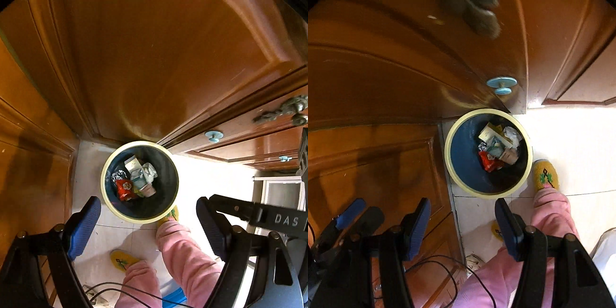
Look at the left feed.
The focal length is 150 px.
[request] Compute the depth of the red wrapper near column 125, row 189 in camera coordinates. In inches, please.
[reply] Its depth is about 21.1 in.
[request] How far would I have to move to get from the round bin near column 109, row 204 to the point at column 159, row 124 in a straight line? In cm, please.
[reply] They're about 24.2 cm apart.
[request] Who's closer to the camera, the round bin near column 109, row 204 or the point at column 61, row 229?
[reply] The point at column 61, row 229, I think.
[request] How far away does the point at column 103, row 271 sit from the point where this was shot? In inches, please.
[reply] About 20.0 in from the camera.
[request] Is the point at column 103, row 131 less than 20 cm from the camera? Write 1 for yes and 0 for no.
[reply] 0
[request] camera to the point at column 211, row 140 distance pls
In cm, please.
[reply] 27.1 cm, roughly.
